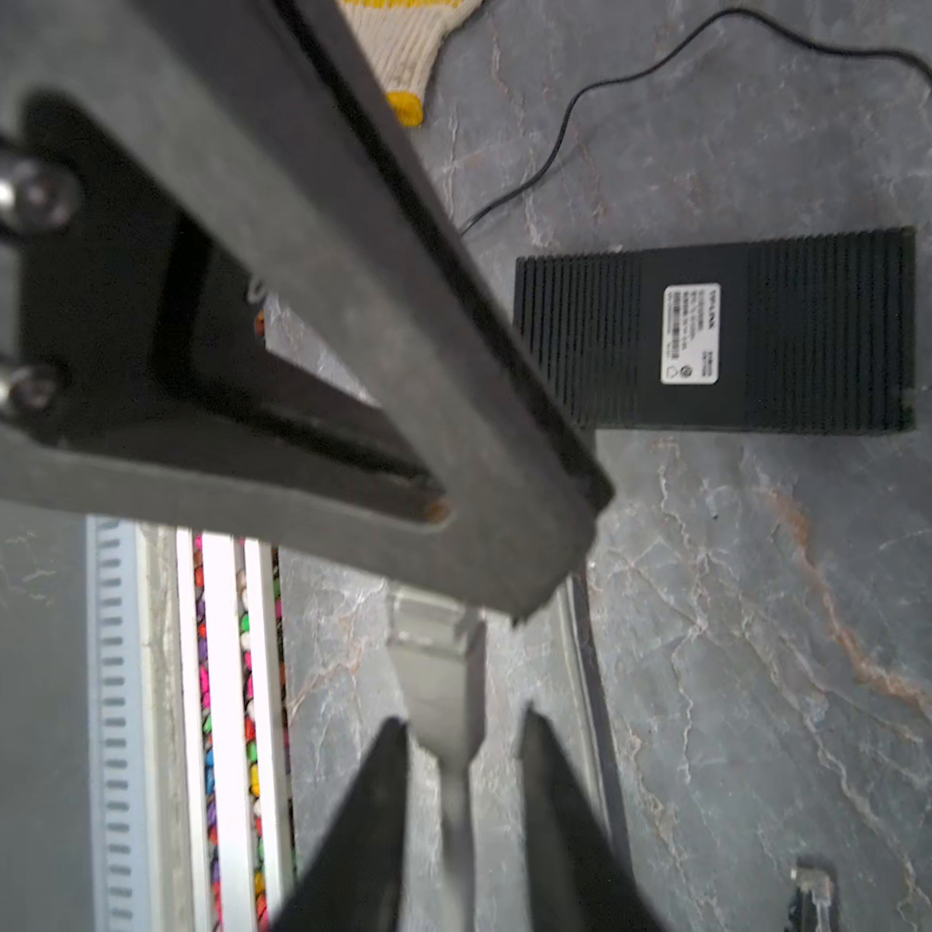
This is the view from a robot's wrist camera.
Would cropping away the left half of this picture keep the black switch in view?
Yes
Reading across the image the way English is read, which one comes earlier, the grey plug or the black switch?
The grey plug
Taking the top-left corner as the origin, which would have the maximum y pixel coordinate, the black switch or the grey plug?
The grey plug
